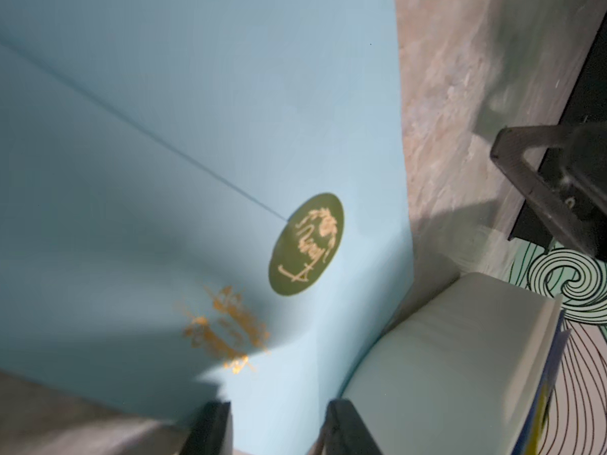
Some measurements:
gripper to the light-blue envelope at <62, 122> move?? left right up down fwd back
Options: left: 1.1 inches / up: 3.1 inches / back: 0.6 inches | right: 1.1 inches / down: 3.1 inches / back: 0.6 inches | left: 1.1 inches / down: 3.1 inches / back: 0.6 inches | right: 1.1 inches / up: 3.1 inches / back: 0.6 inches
left: 1.1 inches / up: 3.1 inches / back: 0.6 inches
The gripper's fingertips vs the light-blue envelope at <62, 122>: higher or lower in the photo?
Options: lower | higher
lower
